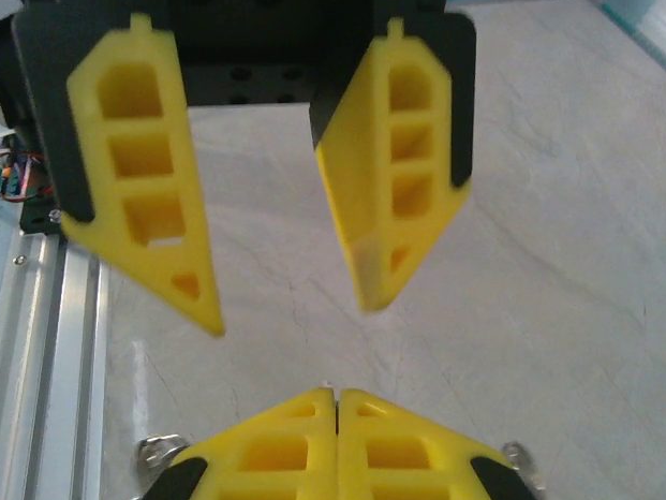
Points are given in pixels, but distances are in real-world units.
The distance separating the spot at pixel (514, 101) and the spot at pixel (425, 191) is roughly 49 centimeters.
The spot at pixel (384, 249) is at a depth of 10 centimeters.
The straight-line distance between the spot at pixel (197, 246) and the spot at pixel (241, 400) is 25 centimeters.
